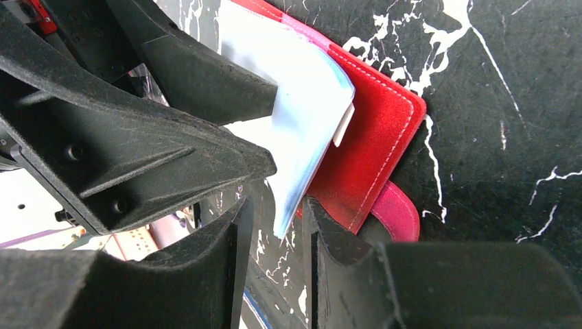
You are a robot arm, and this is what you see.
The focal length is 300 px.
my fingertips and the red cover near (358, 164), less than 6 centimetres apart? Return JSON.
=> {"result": true}
